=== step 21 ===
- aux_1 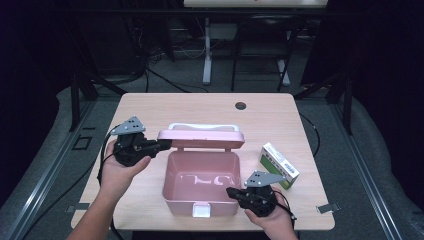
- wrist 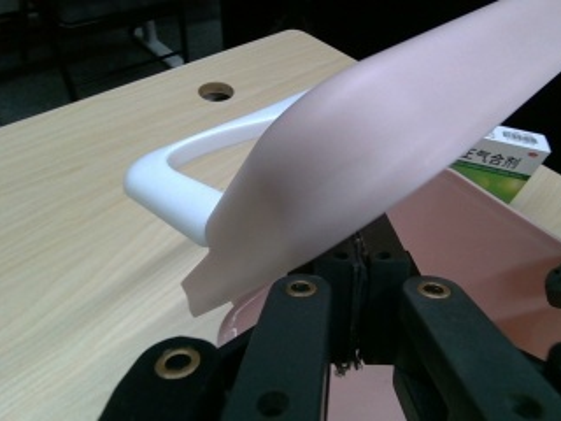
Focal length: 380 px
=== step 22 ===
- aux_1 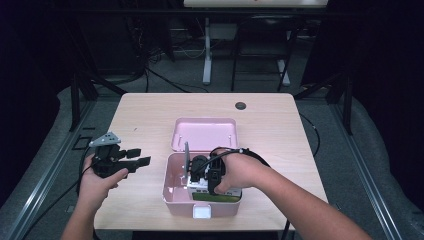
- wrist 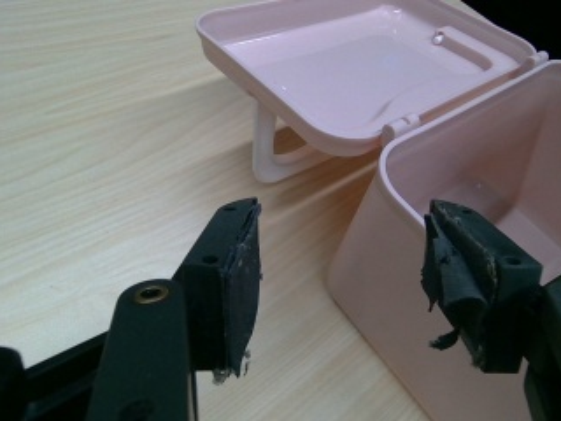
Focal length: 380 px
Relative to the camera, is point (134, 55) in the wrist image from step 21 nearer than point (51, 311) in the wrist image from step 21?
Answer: no
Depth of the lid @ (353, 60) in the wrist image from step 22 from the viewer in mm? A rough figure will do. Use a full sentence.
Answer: The depth of the lid @ (353, 60) in the wrist image from step 22 is 283 millimeters.
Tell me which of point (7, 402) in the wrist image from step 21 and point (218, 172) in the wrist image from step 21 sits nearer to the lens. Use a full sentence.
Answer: Of the two, point (7, 402) in the wrist image from step 21 and point (218, 172) in the wrist image from step 21, the one nearest the camera is point (7, 402) in the wrist image from step 21.
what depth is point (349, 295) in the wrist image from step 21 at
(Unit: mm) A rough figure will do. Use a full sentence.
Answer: The estimated depth of point (349, 295) in the wrist image from step 21 from the camera is 82 millimeters.
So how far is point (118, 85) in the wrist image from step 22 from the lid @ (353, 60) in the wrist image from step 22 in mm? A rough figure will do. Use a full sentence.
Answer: From point (118, 85) in the wrist image from step 22 to the lid @ (353, 60) in the wrist image from step 22 it is 214 millimeters.
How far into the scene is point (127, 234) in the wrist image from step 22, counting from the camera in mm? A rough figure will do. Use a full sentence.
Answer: Point (127, 234) in the wrist image from step 22 appears at a camera distance of 274 millimeters.
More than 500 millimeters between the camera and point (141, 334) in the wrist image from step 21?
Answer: no
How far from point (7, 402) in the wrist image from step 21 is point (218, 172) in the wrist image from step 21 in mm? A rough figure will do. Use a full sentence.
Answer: Measured in 3D, the distance from point (218, 172) in the wrist image from step 21 to point (7, 402) in the wrist image from step 21 is 268 millimeters.
